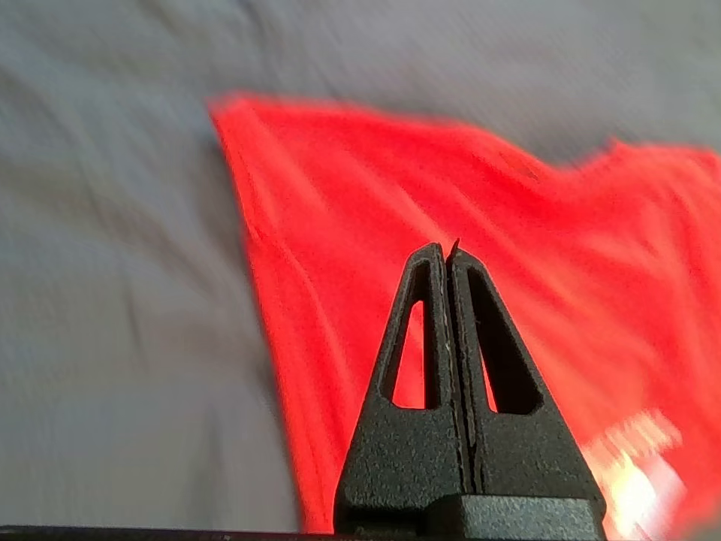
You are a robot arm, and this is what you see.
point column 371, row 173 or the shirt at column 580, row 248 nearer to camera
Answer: point column 371, row 173
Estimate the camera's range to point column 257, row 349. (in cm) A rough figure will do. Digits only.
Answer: 23
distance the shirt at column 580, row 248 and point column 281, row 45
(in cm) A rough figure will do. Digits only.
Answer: 22
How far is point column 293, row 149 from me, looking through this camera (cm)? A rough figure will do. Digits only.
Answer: 23
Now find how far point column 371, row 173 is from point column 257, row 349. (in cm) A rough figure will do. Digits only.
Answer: 10
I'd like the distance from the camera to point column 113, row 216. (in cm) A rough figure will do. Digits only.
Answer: 21
